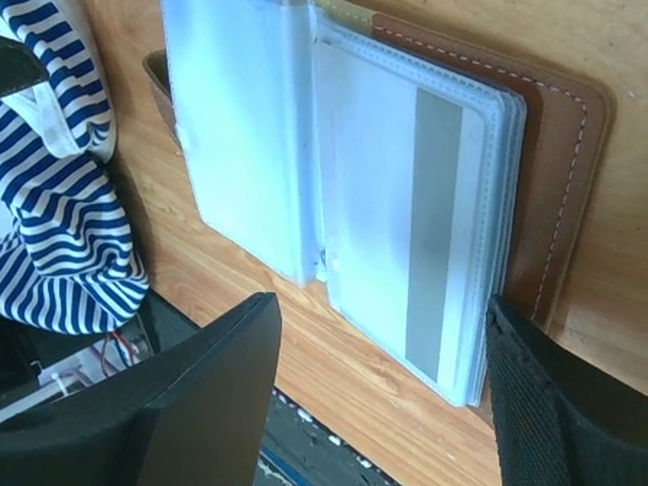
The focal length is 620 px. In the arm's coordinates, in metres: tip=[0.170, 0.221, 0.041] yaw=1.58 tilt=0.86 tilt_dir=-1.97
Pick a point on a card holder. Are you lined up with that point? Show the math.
Card holder: pixel (353, 145)
Going straight down, the gripper lands at: (425, 280)
Error right in the picture ≈ -0.025 m
Error up in the picture ≈ 0.029 m
Picture right, in the arm's axes = (cos(yaw), sin(yaw)) = (cos(1.58), sin(1.58)) = (-0.009, 1.000)
Picture up, in the arm's axes = (-sin(yaw), cos(yaw)) = (-1.000, -0.009)
Move = error right × picture right + error up × picture up = -0.025 × (-0.009, 1.000) + 0.029 × (-1.000, -0.009) = (-0.029, -0.025) m
New position = tip + move = (0.170, 0.221) + (-0.029, -0.025) = (0.141, 0.196) m
Distance to move = √((-0.029)² + (-0.025)²) = 0.038 m
Lined up (within 0.02 m)? 0.038 ≥ 0.02, so no
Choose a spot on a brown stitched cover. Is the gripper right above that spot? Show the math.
Brown stitched cover: pixel (570, 116)
Going straight down, the gripper lands at: (425, 280)
Error right in the picture ≈ 0.029 m
Error up in the picture ≈ 0.051 m
Picture right, in the arm's axes = (cos(yaw), sin(yaw)) = (cos(1.58), sin(1.58)) = (-0.009, 1.000)
Picture up, in the arm's axes = (-sin(yaw), cos(yaw)) = (-1.000, -0.009)
Move = error right × picture right + error up × picture up = 0.029 × (-0.009, 1.000) + 0.051 × (-1.000, -0.009) = (-0.051, 0.029) m
New position = tip + move = (0.170, 0.221) + (-0.051, 0.029) = (0.119, 0.250) m
Distance to move = √((-0.051)² + 0.029²) = 0.059 m
Lined up (within 0.02 m)? 0.059 ≥ 0.02, so no
